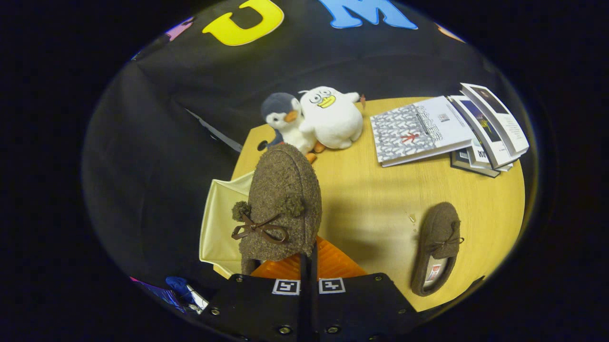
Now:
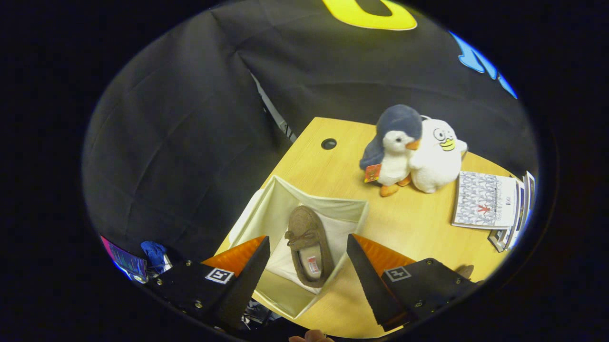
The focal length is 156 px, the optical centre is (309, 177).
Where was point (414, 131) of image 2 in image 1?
[283, 107]
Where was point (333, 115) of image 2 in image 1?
[262, 122]
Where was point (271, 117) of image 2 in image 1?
[224, 143]
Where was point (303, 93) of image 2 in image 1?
[232, 114]
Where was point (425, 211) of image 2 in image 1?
[350, 164]
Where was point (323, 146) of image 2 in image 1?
[259, 149]
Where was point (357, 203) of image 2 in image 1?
[256, 172]
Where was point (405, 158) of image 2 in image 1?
[296, 129]
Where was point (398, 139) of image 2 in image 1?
[275, 119]
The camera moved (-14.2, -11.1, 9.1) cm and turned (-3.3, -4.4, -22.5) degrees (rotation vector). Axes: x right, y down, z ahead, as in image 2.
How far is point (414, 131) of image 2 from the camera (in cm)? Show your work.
Same point in image 1: (283, 107)
Lens distortion: too large to triangulate
Estimated depth ≈ 21.6 cm
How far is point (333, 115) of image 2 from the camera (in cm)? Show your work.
Same point in image 1: (262, 122)
Lens distortion: too large to triangulate
Estimated depth ≈ 63.4 cm
